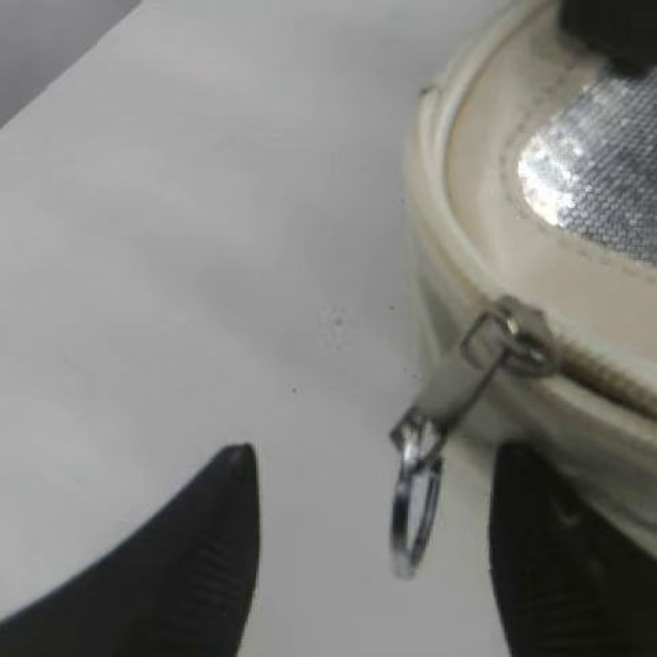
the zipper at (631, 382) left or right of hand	right
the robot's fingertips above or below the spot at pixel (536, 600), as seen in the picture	above
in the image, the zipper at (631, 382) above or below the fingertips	above
